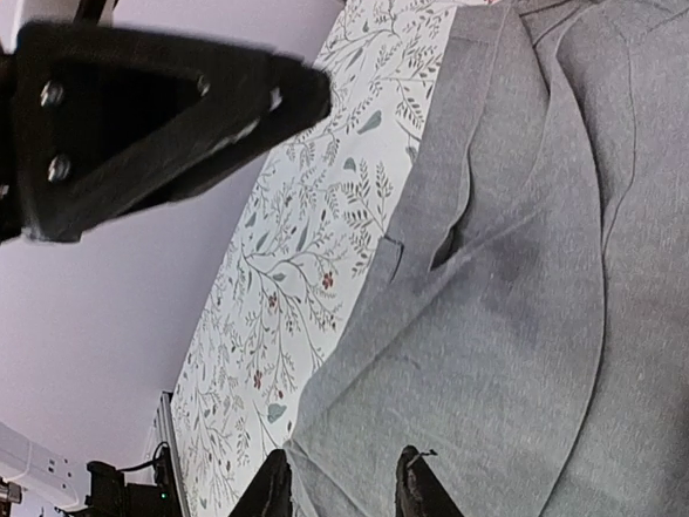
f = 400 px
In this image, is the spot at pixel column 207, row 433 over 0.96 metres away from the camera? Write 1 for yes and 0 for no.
0
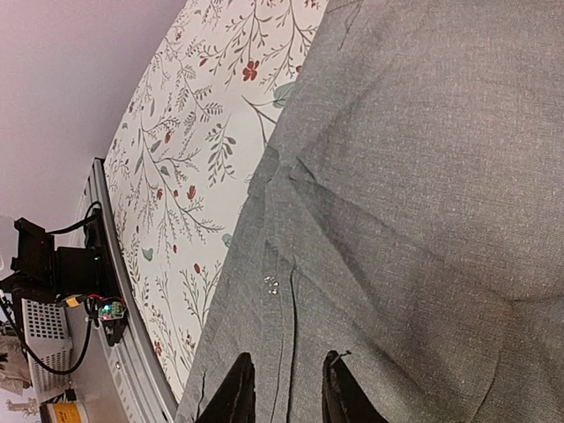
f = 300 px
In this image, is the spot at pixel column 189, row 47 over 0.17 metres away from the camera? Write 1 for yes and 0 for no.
1
